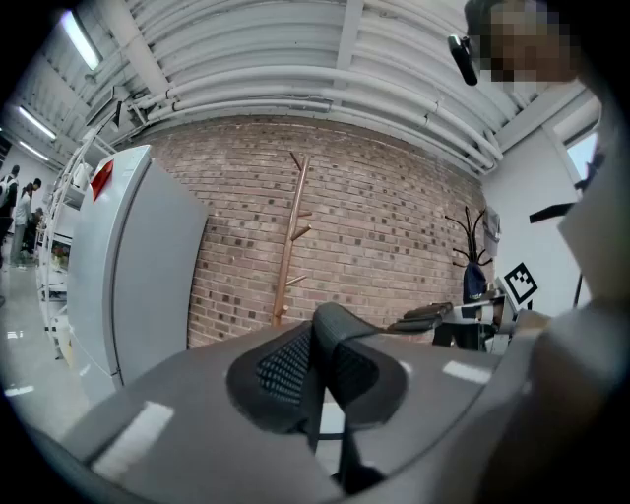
the point at (398, 144) further from lens than the point at (384, 220) yep
Work out how far the point at (259, 122) is from the camera's viewpoint. Give it in centimetres. 101.6 centimeters
the depth at the point at (296, 114), in centimetres? 105.0 centimeters
